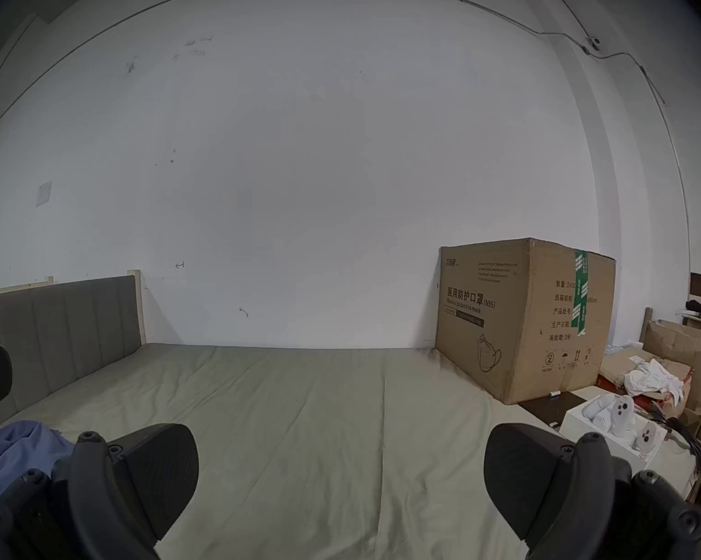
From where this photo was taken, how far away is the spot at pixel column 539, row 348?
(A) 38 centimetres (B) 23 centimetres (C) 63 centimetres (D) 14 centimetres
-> C
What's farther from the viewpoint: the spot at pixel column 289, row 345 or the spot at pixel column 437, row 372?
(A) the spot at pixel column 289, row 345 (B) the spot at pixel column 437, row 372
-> A
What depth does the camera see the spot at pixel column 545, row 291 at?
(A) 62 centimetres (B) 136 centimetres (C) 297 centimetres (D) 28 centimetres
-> A
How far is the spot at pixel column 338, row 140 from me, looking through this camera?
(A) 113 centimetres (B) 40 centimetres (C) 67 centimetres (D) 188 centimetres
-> A
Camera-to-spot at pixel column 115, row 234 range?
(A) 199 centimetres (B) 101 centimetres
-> B
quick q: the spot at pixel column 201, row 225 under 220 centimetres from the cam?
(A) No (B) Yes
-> B
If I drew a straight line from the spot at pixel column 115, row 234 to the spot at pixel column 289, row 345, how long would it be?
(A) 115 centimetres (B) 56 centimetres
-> A
